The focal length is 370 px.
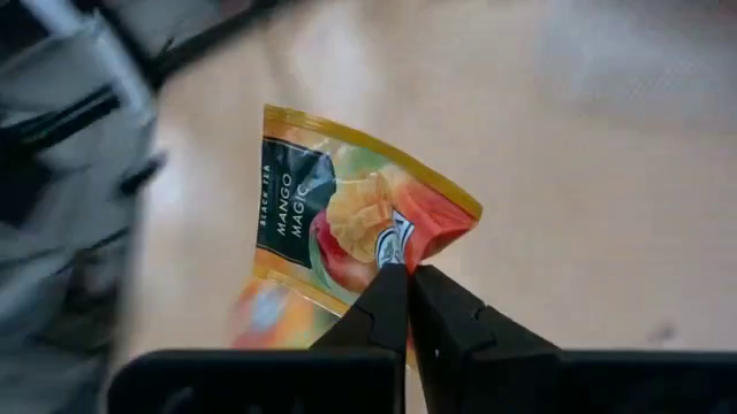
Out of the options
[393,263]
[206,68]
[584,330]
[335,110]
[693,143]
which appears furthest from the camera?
[206,68]

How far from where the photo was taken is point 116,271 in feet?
0.937

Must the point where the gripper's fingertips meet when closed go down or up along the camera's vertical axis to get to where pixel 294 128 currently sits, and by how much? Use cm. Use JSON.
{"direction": "up", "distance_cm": 4.7}

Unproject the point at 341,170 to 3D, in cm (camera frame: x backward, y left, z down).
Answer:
(-12.4, 1.0, -1.3)

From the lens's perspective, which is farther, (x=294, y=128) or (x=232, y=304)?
(x=232, y=304)

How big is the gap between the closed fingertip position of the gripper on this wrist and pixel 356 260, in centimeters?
1.9

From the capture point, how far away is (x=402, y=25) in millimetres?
366

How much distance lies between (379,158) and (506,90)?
178 mm

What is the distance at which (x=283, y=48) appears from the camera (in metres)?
0.443

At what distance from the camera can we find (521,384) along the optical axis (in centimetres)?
4.2

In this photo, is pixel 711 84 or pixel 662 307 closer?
pixel 662 307

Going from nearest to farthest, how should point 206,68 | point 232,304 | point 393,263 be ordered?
1. point 393,263
2. point 232,304
3. point 206,68

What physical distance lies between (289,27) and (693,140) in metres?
0.446

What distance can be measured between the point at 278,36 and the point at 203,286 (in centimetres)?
35.3

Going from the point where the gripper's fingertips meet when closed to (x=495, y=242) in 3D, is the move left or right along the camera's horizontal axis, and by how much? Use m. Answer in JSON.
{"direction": "right", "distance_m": 0.054}

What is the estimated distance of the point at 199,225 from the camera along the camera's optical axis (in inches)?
11.86

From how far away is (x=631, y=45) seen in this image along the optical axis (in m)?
0.234

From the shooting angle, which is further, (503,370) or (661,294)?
(661,294)

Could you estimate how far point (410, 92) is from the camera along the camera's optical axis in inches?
11.70

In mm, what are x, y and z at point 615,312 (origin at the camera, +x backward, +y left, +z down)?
(-153, -102, 43)

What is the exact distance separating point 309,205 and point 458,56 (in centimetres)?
23.0

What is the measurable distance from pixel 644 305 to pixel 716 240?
4.2cm

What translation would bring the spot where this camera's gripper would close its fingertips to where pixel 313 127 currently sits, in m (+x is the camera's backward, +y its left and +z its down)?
(-0.019, 0.030, -0.047)

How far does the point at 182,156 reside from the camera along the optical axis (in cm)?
38.3

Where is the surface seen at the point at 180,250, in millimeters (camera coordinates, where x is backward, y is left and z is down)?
(-292, 150, 32)

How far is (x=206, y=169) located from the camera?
1.144ft
